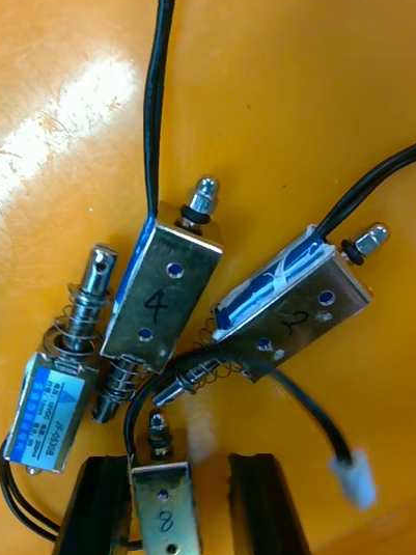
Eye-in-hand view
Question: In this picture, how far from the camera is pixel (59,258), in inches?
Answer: 3 in

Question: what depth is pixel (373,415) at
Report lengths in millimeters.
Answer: 108 mm

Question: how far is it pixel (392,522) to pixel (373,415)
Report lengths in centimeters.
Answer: 4 cm

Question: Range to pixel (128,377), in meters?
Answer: 0.09 m

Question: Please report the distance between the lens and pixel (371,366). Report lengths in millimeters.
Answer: 102 mm

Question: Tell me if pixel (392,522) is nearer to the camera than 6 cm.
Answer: no

